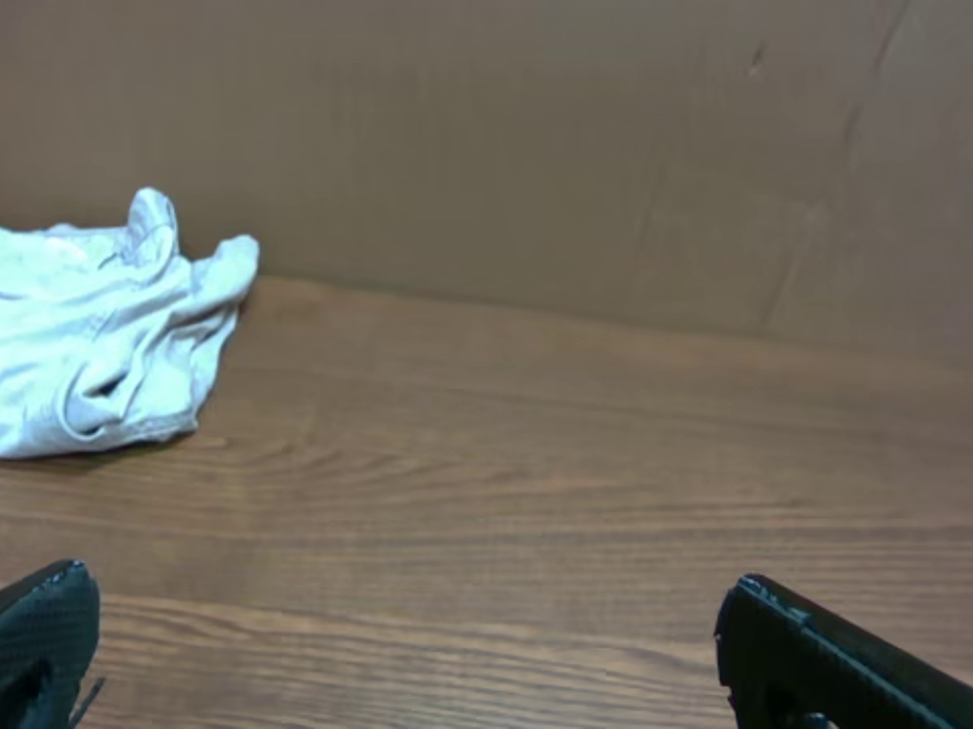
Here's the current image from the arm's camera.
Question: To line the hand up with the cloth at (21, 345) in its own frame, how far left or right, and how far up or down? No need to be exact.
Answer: 0.23 m left, 0.08 m down

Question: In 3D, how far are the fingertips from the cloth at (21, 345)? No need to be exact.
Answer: 0.36 m

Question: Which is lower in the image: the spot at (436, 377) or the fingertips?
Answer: the fingertips

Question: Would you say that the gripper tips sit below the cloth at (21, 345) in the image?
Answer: yes

